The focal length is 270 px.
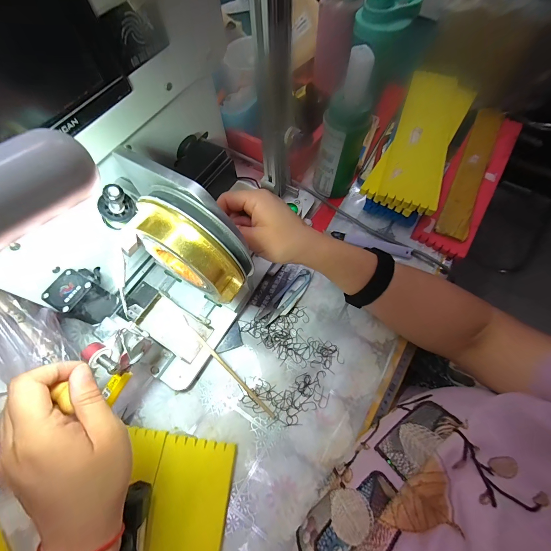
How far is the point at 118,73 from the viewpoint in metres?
0.223

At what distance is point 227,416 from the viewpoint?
1.064ft

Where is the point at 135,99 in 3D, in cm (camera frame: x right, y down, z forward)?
(-13.1, -16.5, 25.4)

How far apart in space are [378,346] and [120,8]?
42.1 centimetres

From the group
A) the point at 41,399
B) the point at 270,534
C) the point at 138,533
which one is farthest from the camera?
the point at 270,534

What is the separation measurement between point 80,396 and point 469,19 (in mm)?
721

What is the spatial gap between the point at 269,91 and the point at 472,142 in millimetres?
378

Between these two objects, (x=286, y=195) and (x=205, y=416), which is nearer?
(x=205, y=416)

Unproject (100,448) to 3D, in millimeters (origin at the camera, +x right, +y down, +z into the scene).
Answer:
(-121, 120, 187)

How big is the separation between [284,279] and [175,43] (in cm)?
28.7

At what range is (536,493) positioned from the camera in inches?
7.04

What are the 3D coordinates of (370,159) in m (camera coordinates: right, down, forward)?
(0.172, -0.210, 0.488)

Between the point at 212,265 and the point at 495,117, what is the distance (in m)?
0.570

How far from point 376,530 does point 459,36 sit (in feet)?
2.245

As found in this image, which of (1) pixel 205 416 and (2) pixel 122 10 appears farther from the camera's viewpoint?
(1) pixel 205 416

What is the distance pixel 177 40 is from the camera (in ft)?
0.848

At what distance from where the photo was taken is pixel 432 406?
0.268 meters

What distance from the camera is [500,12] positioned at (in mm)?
413

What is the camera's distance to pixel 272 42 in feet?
0.865

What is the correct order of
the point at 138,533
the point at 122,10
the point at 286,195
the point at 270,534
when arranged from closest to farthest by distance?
the point at 122,10, the point at 138,533, the point at 270,534, the point at 286,195

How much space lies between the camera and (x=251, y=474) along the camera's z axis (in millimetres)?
300

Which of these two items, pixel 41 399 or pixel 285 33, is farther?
pixel 285 33

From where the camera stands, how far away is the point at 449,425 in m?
0.243
